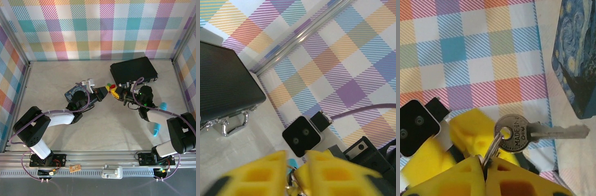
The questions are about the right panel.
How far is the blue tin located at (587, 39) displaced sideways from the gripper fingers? Roughly 12.0 cm to the right.
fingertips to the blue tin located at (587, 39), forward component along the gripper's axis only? Roughly 17.9 cm ahead of the tips.
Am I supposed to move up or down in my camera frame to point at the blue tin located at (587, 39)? Up, in its own frame.
